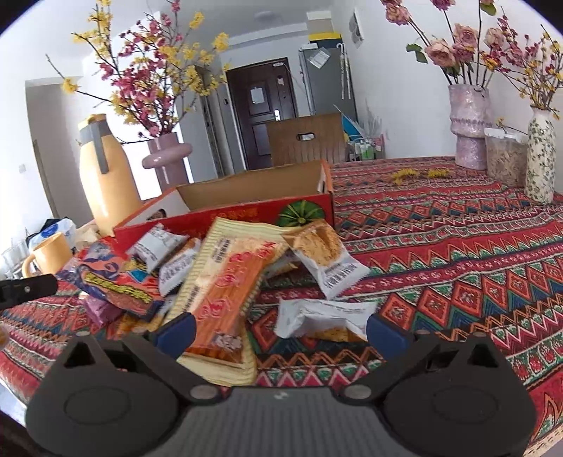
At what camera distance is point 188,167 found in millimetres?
2770

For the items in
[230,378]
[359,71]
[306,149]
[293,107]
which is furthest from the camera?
[293,107]

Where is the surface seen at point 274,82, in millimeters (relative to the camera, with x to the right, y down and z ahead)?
(-137, -3130, 4050)

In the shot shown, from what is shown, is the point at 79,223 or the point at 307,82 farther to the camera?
the point at 79,223

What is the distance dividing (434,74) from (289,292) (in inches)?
47.36

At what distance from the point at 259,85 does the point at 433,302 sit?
5010 millimetres

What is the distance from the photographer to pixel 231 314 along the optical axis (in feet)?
0.637

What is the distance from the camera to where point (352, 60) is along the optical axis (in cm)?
218.5

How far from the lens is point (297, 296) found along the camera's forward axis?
246 millimetres

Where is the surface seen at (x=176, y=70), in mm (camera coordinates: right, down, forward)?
(-306, -528, 571)

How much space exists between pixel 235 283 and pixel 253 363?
7.2cm

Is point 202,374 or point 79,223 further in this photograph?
point 79,223

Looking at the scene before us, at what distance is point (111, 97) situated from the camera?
0.423 meters

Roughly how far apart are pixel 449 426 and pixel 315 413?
3.0cm

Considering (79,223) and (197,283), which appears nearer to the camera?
(197,283)

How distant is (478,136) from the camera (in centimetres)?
49.1

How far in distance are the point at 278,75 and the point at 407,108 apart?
3.713 metres

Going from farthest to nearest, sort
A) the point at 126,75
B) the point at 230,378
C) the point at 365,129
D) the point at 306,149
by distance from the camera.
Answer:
1. the point at 365,129
2. the point at 306,149
3. the point at 126,75
4. the point at 230,378

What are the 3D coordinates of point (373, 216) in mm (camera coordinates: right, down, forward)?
(137, -57, 377)

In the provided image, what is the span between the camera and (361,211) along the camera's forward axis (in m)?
0.399

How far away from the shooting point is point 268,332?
0.696 ft

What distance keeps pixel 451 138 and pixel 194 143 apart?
2.892 meters

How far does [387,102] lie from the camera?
1.547m
